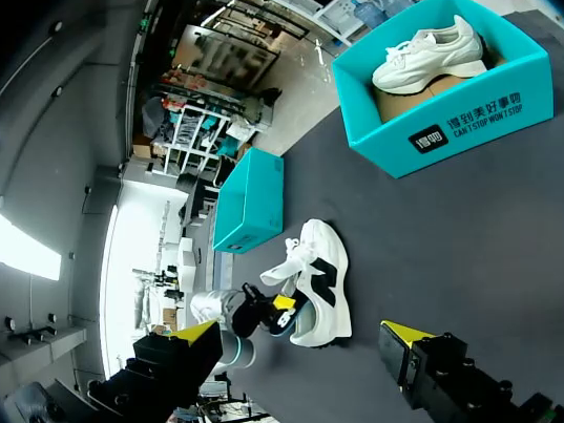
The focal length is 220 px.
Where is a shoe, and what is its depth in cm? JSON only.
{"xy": [316, 256], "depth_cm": 46.1}
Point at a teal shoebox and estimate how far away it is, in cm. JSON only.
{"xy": [395, 148], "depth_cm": 30.4}
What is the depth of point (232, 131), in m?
3.192
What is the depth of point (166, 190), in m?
4.196
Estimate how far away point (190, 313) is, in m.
2.045
